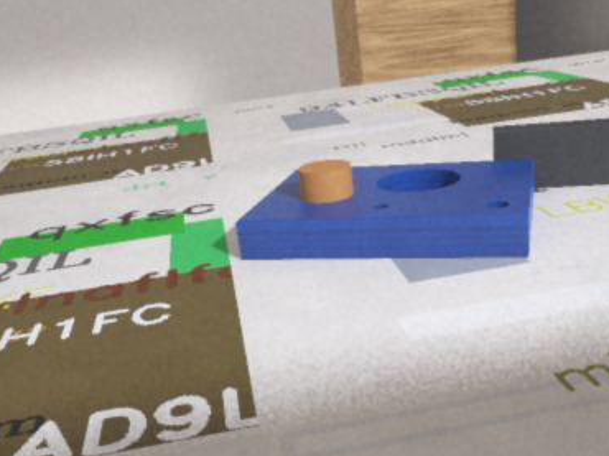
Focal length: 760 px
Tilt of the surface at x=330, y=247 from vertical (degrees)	0
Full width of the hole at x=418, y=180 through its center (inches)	1.4
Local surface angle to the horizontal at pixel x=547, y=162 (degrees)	90
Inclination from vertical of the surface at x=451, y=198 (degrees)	90
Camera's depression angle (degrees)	18
